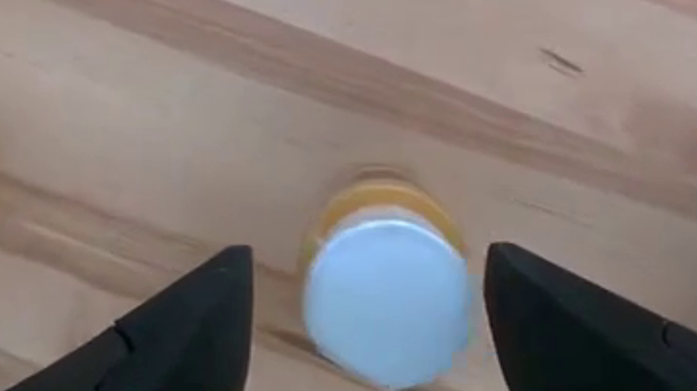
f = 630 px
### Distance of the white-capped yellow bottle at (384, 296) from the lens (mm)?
98 millimeters.

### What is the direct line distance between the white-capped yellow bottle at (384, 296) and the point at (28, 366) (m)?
0.160 meters.

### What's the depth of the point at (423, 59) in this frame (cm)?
19.1 centimeters.

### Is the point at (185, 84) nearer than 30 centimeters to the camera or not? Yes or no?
Yes.

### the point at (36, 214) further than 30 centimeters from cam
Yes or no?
No.

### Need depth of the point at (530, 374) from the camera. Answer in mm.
94 millimeters.

